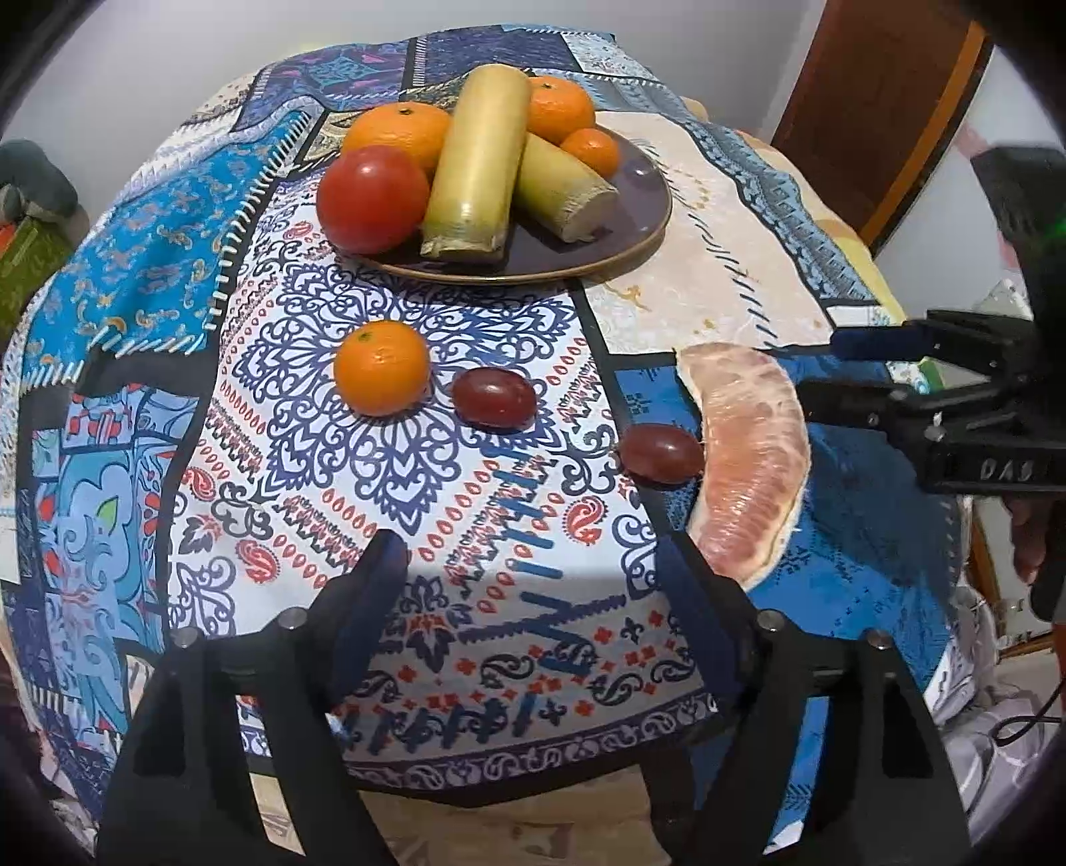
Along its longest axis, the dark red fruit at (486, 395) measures 0.028 meters.
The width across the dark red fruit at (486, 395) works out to 0.020 meters.
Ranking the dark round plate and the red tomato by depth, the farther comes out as the dark round plate.
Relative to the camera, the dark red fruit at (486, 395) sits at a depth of 0.131 meters.
